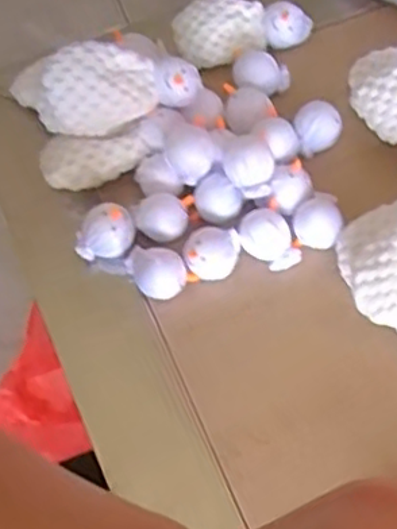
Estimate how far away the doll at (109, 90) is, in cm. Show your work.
Opposite edges: (38, 81), (199, 92)
Actual size: about 8.0 cm
Apparent size = sqrt((199 - 38)^2 + (92 - 81)^2) = 161 px
Focal length: about 750 px
Depth = focal length * actual size / apparent size = 750 * 8.0 / 161 = 37.3 cm
